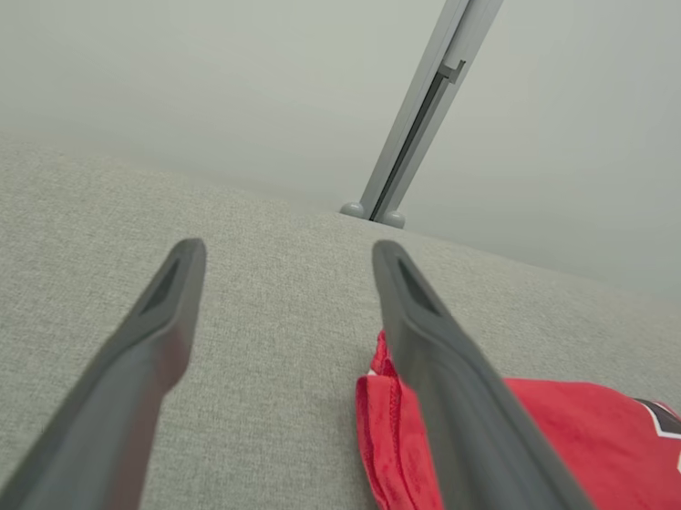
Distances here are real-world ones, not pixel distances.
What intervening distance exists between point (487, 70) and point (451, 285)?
42.2 centimetres

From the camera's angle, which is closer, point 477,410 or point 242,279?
point 477,410

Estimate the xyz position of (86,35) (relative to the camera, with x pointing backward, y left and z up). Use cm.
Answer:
(-56.4, 35.1, 30.4)

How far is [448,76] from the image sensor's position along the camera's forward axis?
66.5cm

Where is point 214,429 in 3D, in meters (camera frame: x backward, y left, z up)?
(-0.209, 0.058, -0.081)

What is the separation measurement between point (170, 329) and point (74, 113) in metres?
0.70

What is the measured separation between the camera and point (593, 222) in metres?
0.83

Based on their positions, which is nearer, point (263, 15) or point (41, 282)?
point (41, 282)

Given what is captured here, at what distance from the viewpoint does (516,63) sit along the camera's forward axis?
0.66 m

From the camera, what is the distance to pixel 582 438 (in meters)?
0.23

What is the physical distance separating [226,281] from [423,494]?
0.17 metres

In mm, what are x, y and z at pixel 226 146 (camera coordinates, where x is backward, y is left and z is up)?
(-681, 178, 174)

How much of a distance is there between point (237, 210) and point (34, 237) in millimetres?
159

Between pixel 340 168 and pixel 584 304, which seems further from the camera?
pixel 340 168

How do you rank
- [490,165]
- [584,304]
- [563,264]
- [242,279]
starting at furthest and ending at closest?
[563,264] > [490,165] > [584,304] > [242,279]

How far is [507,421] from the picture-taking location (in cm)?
6.5

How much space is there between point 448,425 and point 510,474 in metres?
0.01

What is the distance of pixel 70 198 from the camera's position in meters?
0.32

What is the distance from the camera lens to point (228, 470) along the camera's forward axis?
0.644 ft

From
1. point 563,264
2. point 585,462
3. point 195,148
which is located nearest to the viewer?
point 585,462

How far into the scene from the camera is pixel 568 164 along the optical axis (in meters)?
0.76

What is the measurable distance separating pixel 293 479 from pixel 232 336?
85mm

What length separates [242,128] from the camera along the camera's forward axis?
667mm
